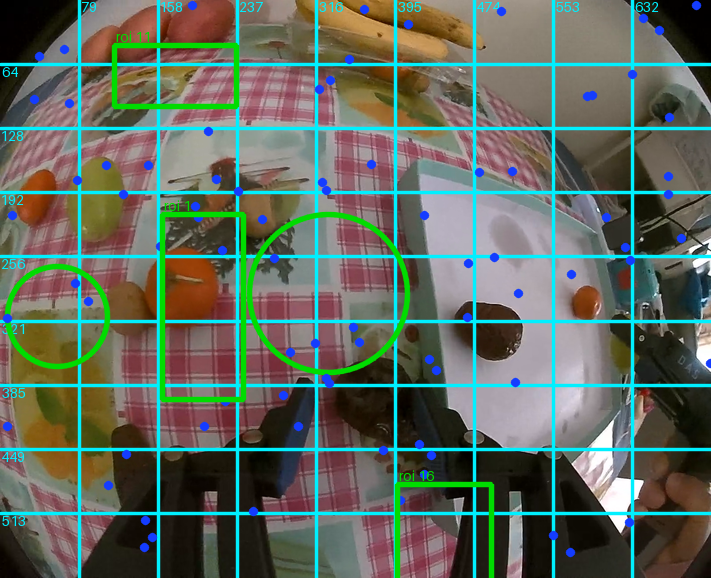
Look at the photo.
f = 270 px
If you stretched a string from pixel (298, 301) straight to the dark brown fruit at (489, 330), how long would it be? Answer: The Euclidean distance from pixel (298, 301) to the dark brown fruit at (489, 330) measures 106 mm.
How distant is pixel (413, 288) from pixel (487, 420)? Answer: Between pixel (487, 420) and pixel (413, 288), the distance is 103 mm.
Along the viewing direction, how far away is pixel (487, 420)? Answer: From the viewpoint of this photo, pixel (487, 420) is 160 mm away.
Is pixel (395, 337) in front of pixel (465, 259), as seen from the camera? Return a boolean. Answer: True
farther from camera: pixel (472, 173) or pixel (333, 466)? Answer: For pixel (472, 173) versus pixel (333, 466), the deeper object is pixel (472, 173).
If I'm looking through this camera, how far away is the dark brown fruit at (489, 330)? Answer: The distance from the camera to the dark brown fruit at (489, 330) comes out to 143 mm.
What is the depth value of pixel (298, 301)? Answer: The scene depth at pixel (298, 301) is 137 mm.
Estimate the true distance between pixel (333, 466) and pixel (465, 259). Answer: The 3D distance between pixel (333, 466) and pixel (465, 259) comes to 155 mm.
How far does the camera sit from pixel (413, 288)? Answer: Pixel (413, 288) lies at roughly 158 mm from the camera.
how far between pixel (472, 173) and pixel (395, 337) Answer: Straight-line distance, pixel (472, 173) to pixel (395, 337): 127 mm.
